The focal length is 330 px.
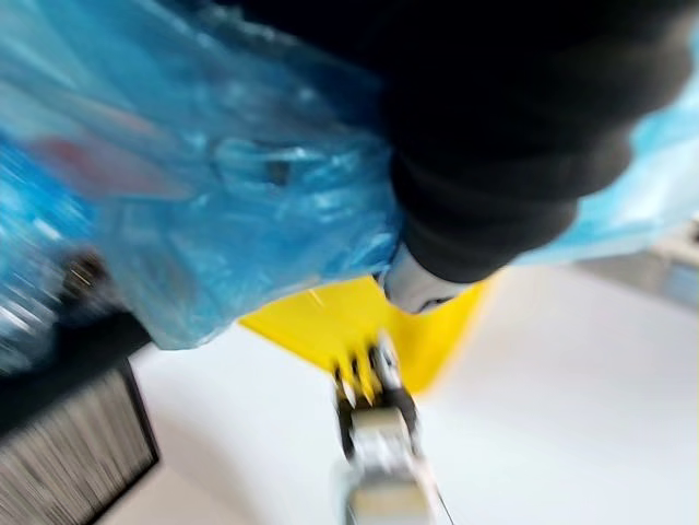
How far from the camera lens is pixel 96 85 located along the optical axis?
0.07m

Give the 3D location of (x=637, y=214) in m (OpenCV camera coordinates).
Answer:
(0.101, -0.021, 0.120)

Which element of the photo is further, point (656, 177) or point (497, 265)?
point (656, 177)

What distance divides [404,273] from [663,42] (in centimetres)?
6.1

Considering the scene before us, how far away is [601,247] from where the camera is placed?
11.8cm

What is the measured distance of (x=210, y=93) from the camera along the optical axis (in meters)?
0.07

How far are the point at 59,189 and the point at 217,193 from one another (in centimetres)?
6.1

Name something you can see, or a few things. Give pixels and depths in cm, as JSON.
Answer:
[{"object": "bag", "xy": [217, 186], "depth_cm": 8.3}]

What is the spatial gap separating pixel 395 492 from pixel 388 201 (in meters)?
0.20

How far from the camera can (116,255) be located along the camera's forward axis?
0.323 ft

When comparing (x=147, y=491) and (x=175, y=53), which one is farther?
(x=147, y=491)

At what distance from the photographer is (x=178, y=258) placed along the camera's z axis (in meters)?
0.09

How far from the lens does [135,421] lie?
89.0cm

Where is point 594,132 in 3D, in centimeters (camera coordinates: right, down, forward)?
(3.5, -2.1, 4.9)

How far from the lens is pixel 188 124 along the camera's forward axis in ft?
0.25

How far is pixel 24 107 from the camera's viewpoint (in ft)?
0.27

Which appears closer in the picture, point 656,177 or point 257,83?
point 257,83

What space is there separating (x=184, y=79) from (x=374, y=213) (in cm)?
5.1
